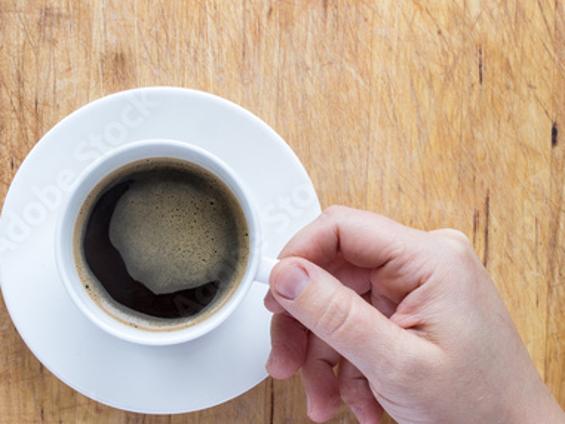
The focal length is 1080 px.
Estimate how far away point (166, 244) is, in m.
0.44
